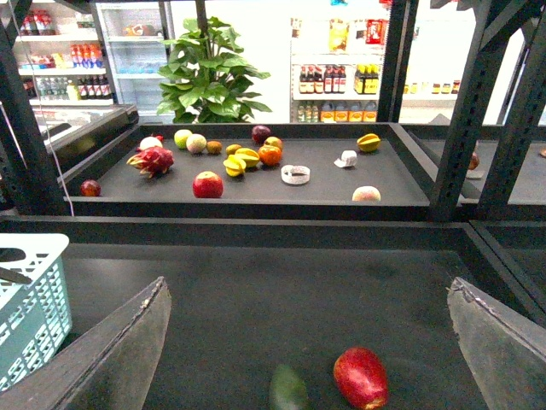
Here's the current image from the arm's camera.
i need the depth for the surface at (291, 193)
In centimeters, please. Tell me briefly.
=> Estimated at 109.8 cm.
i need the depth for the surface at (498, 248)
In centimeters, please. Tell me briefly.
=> Estimated at 72.5 cm.
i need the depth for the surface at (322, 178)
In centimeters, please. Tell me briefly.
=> Estimated at 118.3 cm.
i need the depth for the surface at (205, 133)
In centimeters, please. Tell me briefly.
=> Estimated at 158.0 cm.
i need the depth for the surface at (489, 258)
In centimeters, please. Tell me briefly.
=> Estimated at 70.3 cm.
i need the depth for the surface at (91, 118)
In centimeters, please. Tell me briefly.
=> Estimated at 149.0 cm.
